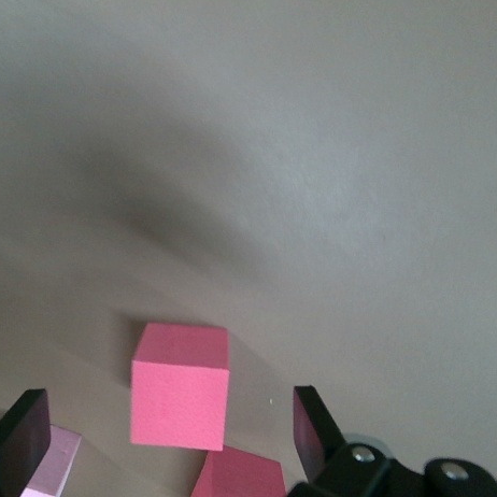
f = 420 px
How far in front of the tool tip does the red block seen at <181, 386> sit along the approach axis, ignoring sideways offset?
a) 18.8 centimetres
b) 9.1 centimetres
b) 9.1 centimetres
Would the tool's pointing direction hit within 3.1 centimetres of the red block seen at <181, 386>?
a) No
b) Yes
a) No
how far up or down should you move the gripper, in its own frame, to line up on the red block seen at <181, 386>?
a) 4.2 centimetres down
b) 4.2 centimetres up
a) 4.2 centimetres down
